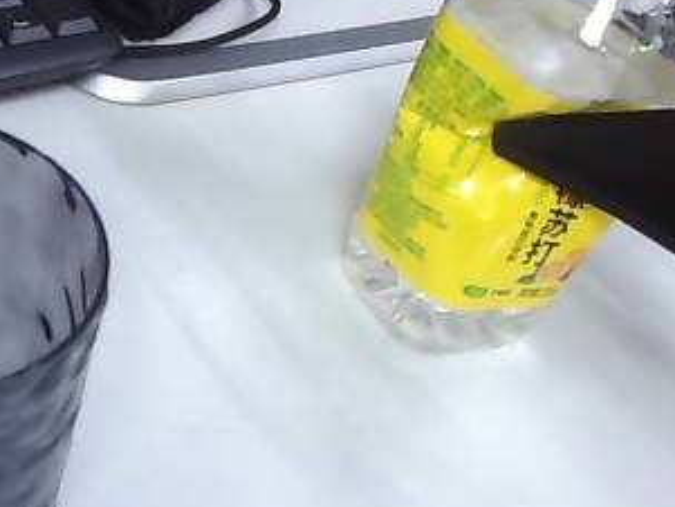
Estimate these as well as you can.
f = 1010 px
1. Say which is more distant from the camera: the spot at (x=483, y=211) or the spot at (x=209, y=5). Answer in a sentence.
Of the two, the spot at (x=483, y=211) and the spot at (x=209, y=5), the farther is the spot at (x=209, y=5).
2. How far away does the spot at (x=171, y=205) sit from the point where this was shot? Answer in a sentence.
Seen from the camera, the spot at (x=171, y=205) lies at a depth of 0.355 m.
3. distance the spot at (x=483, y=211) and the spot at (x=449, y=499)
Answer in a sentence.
In the real scene, the spot at (x=483, y=211) and the spot at (x=449, y=499) are separated by 0.084 m, point to point.
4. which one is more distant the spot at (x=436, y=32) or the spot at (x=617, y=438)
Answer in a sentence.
Comparing how far the spot at (x=436, y=32) and the spot at (x=617, y=438) are from the camera, the farther is the spot at (x=617, y=438).
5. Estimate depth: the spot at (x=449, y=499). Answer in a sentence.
The distance from the camera to the spot at (x=449, y=499) is 0.299 m.
